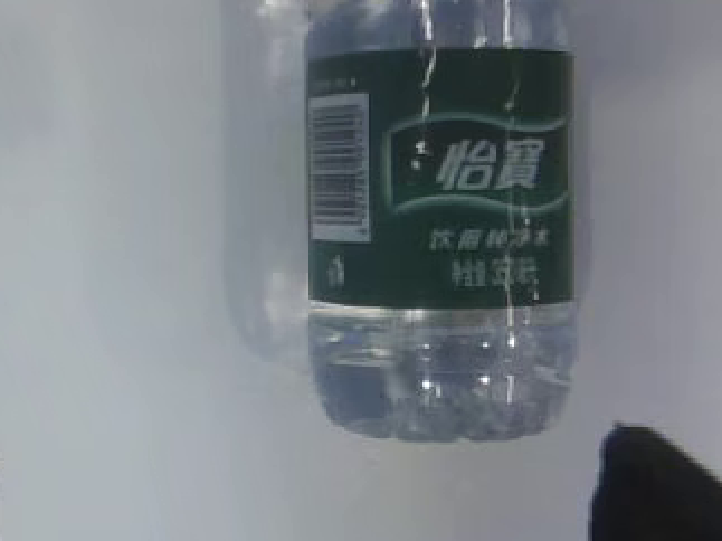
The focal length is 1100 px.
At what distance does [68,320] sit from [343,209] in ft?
0.279

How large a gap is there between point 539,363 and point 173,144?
0.347 feet

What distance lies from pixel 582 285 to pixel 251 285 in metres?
0.086

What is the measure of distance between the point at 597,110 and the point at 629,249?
37mm

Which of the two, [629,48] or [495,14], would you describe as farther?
[629,48]

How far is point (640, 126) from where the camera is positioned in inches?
11.38

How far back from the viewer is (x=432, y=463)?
29.1 centimetres

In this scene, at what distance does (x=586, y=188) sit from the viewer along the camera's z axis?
0.289 meters

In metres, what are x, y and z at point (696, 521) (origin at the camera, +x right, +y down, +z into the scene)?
(0.029, 0.022, 0.099)

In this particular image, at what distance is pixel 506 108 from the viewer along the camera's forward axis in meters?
0.227

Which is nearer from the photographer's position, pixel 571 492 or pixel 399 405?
pixel 399 405

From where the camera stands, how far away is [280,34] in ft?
0.900

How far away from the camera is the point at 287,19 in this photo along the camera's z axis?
274mm

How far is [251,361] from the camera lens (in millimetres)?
282

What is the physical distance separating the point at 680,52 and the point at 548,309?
0.093 metres

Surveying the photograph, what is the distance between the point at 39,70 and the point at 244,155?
56 mm

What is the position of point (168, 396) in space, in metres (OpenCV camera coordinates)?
(-0.049, 0.032, 0.280)

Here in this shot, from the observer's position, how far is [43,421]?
0.276m

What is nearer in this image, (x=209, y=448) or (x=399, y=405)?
(x=399, y=405)

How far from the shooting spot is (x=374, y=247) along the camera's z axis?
9.08 inches

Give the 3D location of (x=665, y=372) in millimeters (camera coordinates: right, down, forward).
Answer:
(79, 26, 296)
